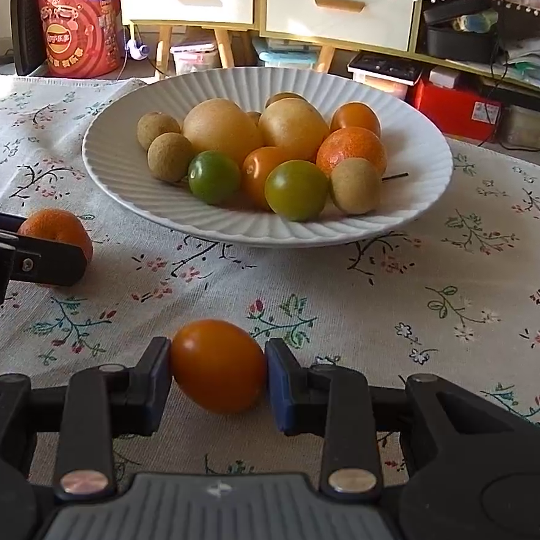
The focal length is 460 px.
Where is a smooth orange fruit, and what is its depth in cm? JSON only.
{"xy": [219, 367], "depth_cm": 12.8}
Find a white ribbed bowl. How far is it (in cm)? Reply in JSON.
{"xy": [419, 152], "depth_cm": 23.9}
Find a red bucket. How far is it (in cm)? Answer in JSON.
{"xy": [83, 30], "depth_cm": 123.1}
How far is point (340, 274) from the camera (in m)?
0.206
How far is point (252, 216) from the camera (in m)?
0.221
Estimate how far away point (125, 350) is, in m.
0.181
